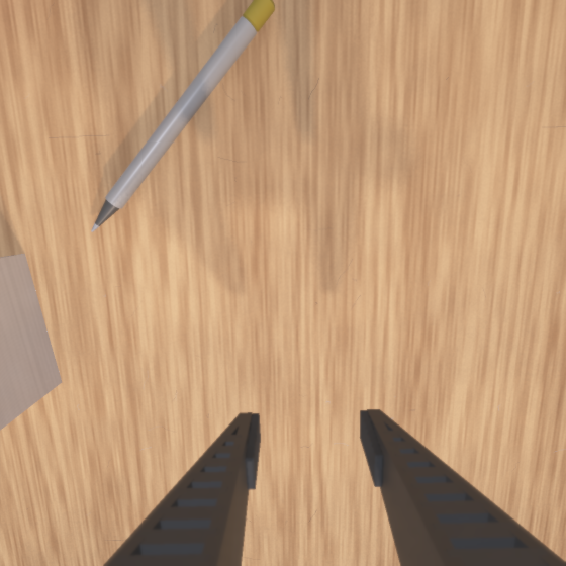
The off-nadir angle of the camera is 12°.
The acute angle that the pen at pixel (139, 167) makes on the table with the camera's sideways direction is 48°.
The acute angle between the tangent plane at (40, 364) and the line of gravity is 0°.
